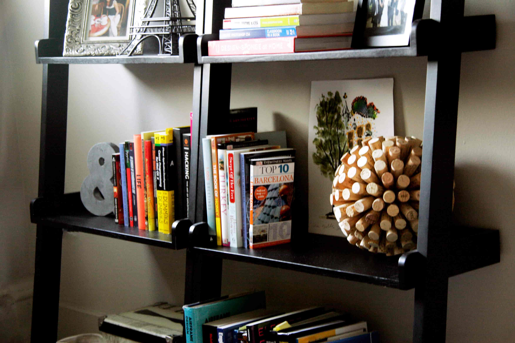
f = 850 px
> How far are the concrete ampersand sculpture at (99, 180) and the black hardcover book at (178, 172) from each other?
0.30 m.
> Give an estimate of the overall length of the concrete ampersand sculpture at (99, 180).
0.19 m.
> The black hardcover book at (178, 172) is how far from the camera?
1.99 m.
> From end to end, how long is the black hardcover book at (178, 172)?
0.21 m.
